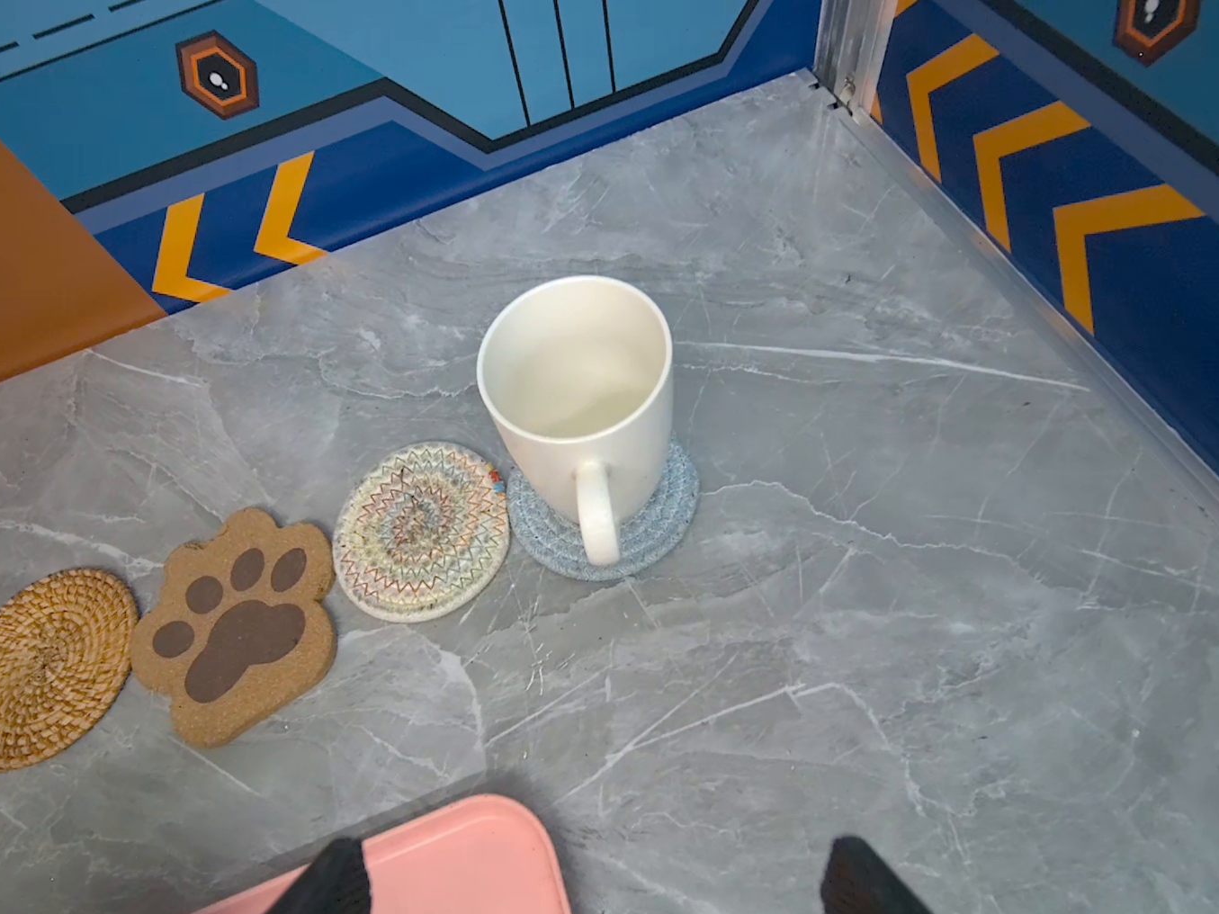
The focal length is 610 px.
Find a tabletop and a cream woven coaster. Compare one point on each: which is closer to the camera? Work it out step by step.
Tabletop: pixel (977, 656), depth ≈ 28.3 cm
Cream woven coaster: pixel (420, 533), depth ≈ 34.3 cm
Compare the depths: 28.3 < 34.3
Answer: tabletop
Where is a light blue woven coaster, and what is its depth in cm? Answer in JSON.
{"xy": [659, 533], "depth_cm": 32.4}
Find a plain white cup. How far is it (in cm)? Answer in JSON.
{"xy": [585, 393], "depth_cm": 30.7}
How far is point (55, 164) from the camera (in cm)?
39.0
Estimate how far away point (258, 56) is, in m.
0.39
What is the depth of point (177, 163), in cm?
41.4
